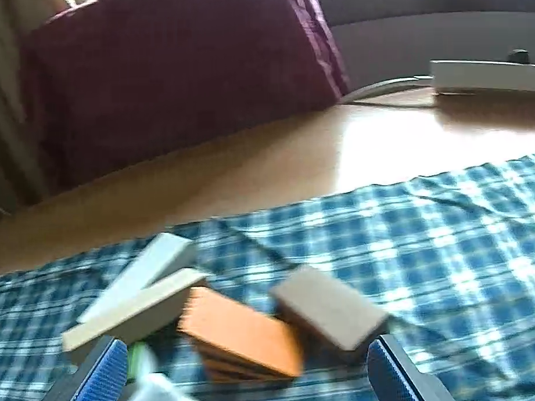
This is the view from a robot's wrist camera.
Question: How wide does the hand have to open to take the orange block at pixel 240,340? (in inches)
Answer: 1.4 inches

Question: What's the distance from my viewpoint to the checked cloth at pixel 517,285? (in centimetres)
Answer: 14.6 centimetres

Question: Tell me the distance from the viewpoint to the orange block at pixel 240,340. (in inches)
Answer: 6.2 inches

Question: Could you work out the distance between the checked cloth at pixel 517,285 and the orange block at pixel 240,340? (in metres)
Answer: 0.145 metres

